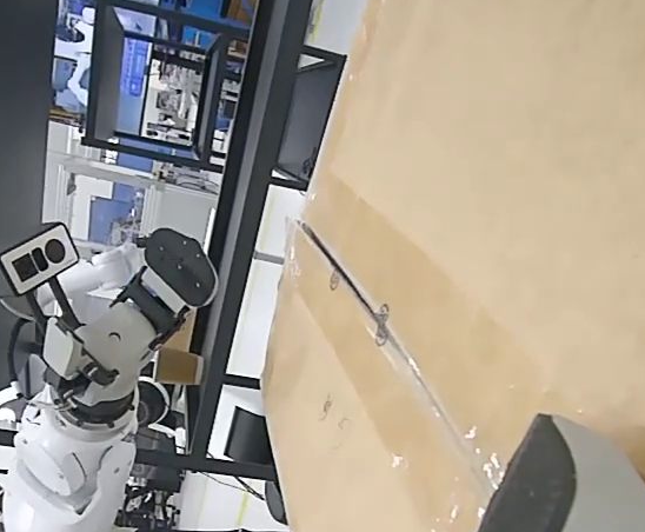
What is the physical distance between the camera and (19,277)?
40.3 centimetres

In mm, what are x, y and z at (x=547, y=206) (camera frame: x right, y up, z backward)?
(50, 12, -139)

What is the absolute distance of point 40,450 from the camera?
0.451 meters

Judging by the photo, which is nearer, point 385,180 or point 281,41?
point 385,180

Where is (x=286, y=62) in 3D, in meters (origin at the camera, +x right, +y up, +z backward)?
(-0.047, 0.226, -0.705)

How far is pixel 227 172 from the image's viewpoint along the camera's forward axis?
3.262 feet

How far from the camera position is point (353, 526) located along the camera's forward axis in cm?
18.7

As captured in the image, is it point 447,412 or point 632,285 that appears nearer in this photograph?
point 632,285

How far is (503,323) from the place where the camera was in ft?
0.464

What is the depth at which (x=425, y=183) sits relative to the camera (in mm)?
202

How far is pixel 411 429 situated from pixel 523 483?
0.082 meters

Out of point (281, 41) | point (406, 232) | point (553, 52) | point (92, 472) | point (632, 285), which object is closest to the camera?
point (632, 285)

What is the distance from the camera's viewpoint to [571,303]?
12.2cm

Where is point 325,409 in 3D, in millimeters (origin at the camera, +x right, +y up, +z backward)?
(0, -61, -239)

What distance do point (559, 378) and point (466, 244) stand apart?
5.7 centimetres

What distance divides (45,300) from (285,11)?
0.434 meters

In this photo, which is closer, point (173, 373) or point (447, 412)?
point (447, 412)

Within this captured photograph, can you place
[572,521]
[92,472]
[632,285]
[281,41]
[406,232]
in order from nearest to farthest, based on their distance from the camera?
[572,521], [632,285], [406,232], [92,472], [281,41]

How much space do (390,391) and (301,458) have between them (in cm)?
9.1

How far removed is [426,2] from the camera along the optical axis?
238mm

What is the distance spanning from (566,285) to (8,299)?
1.299 feet

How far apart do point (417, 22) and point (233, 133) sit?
2.540 feet

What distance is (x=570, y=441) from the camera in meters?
0.089
